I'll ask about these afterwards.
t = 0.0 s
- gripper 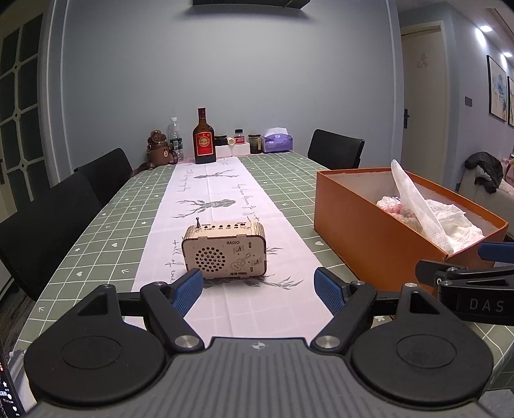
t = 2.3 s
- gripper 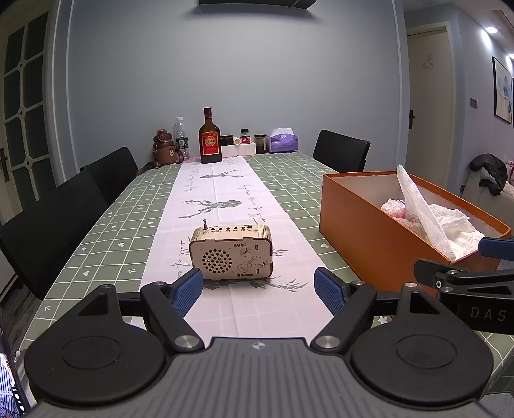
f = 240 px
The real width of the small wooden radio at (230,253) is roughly 0.080 metres.
